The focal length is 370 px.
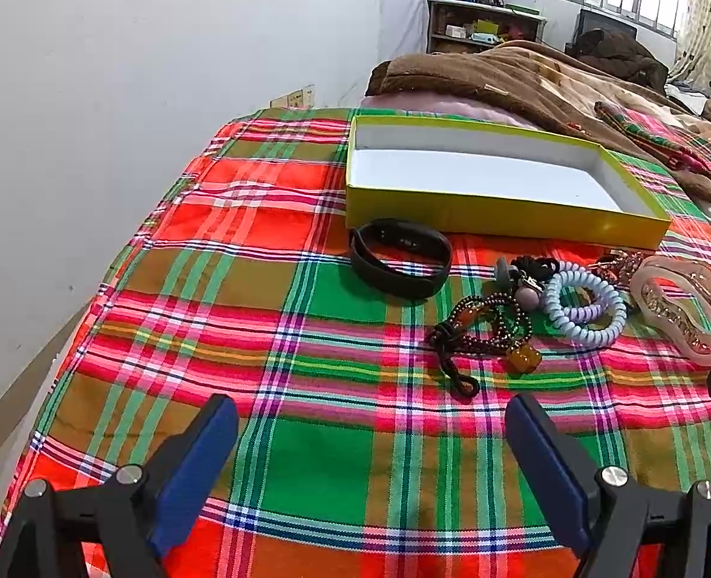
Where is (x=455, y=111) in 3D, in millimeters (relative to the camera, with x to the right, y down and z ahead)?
(155, -281, 526)

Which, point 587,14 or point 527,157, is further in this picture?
point 587,14

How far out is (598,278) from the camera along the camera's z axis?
196mm

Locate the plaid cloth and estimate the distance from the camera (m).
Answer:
[314, 460], 0.143 m

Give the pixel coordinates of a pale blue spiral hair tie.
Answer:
(586,305)

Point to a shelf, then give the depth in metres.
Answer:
(484,27), 1.871 metres

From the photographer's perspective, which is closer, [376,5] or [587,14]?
[376,5]

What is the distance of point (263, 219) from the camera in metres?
0.267

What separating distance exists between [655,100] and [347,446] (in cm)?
199.5

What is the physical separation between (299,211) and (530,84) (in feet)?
2.128

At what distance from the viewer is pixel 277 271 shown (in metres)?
0.229

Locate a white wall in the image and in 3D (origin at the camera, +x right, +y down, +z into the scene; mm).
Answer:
(103, 60), at (-562, -505, 563)

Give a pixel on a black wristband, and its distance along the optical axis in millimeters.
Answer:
(401,256), 241 millimeters

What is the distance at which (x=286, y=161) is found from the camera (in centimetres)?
33.7

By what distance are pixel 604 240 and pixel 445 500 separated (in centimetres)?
24.0

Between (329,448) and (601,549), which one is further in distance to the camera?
(329,448)

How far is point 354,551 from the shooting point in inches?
4.58

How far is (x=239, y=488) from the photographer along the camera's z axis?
13.4cm

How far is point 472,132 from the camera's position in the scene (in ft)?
1.138

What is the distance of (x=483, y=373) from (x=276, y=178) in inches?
9.17

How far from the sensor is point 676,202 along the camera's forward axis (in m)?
0.323

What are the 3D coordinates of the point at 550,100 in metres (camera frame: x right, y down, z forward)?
(0.397, -0.390, 0.618)

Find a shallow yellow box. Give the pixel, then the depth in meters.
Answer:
(503,215), 0.245 meters
